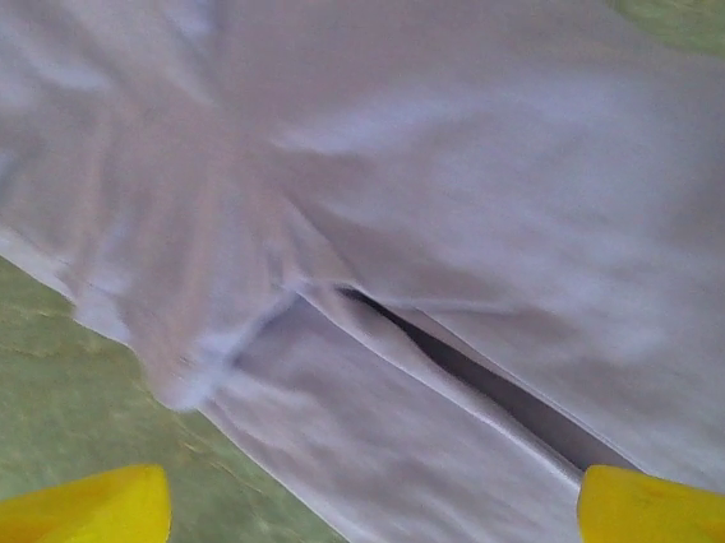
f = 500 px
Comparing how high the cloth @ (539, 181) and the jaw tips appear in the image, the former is higher.
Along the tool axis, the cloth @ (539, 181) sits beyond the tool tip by 7.3 cm.
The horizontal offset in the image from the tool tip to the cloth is 4.7 cm to the right.
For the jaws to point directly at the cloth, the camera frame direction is up.
